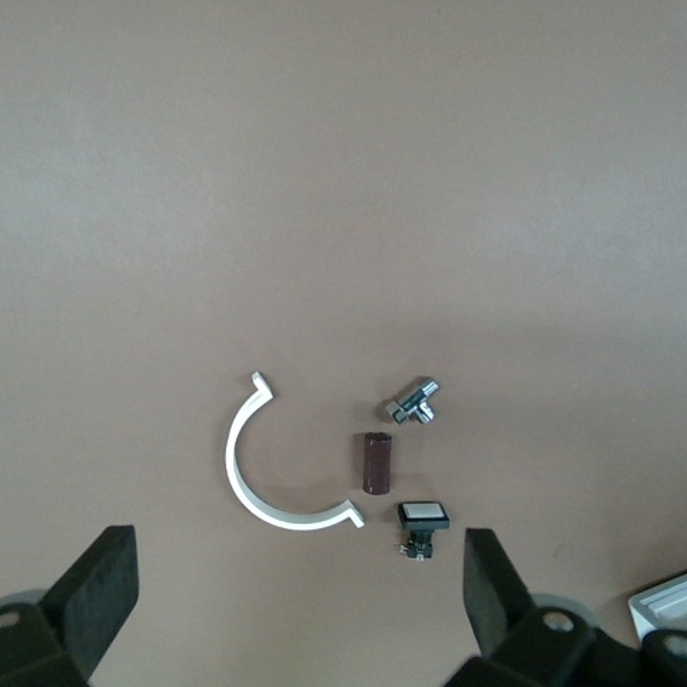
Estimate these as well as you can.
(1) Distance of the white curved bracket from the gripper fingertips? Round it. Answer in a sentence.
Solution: The separation between the fingertips and the white curved bracket measures 44 centimetres.
